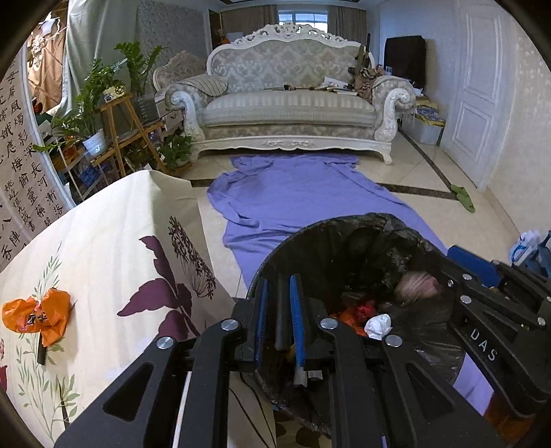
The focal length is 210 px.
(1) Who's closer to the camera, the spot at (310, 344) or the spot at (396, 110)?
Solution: The spot at (310, 344)
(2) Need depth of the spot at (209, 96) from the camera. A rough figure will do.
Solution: 4 ft
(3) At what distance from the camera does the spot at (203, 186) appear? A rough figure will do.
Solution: 4 ft
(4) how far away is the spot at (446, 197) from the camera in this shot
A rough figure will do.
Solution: 4 ft
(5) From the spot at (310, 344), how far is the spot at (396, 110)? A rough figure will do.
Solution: 6 ft
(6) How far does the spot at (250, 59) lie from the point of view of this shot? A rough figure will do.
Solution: 5 ft
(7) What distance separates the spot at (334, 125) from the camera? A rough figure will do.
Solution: 4 ft
